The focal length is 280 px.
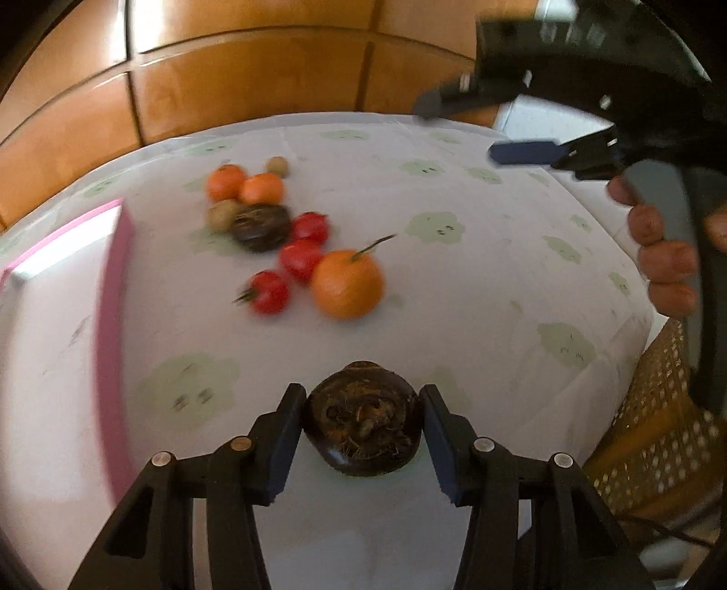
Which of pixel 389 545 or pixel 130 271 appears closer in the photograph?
pixel 389 545

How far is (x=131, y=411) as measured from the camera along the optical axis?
10.9 cm

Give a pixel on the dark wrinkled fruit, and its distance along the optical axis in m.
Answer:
(362,420), 0.096 m

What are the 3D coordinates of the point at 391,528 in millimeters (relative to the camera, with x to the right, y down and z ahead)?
(15, 101, 104)

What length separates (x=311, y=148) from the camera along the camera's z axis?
0.29 meters

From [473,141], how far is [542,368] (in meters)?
0.45

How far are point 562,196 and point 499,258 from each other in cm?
34.6

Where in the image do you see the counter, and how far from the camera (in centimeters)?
(477, 295), 19.5 centimeters

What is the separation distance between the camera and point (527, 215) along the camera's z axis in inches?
11.53

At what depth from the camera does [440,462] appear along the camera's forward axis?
0.08m

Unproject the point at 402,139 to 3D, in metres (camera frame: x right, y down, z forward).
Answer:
(0.061, -0.260, 0.346)

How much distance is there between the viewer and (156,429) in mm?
108

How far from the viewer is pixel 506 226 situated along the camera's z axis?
0.26 meters

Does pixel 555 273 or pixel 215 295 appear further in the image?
pixel 555 273

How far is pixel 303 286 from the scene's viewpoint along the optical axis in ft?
0.57

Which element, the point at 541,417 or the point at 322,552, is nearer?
the point at 322,552

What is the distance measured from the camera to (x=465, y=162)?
344 millimetres

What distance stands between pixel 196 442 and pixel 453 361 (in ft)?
0.49

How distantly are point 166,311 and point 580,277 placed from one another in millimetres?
391
